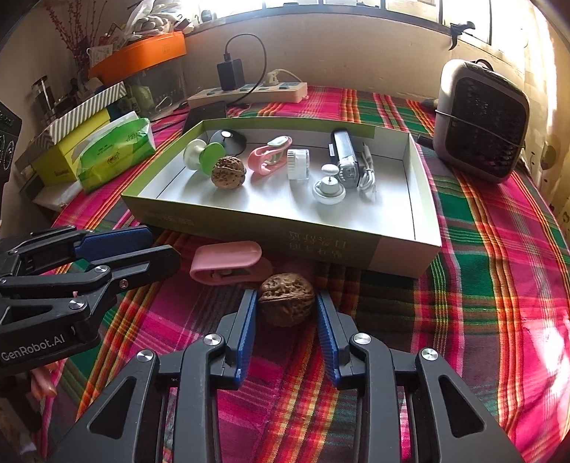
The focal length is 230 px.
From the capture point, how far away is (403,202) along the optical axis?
0.17 metres

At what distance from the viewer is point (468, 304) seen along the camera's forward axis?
0.361 ft

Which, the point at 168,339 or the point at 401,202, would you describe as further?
the point at 401,202

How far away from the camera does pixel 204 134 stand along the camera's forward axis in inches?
10.06

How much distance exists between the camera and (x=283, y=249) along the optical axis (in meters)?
0.14

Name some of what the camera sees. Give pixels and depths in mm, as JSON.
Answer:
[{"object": "pink case", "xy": [226, 264], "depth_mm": 122}, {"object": "loose walnut", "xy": [285, 310], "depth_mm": 107}]

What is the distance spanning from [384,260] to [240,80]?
1.498 feet

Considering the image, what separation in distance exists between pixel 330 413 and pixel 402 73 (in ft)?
1.95

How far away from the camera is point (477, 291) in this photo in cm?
11.4

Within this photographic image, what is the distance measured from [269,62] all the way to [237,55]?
9.1 centimetres

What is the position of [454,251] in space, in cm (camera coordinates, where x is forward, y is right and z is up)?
(13.8, 12.9, -1.4)

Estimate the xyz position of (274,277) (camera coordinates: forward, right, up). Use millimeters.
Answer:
(116, -5, -24)

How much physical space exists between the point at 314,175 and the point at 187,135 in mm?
152

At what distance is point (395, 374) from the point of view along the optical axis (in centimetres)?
6.1

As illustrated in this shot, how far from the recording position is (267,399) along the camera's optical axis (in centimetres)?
9.2

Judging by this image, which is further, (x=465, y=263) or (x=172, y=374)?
(x=465, y=263)

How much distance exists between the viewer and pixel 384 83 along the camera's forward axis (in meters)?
0.41

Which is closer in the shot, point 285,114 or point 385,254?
point 385,254
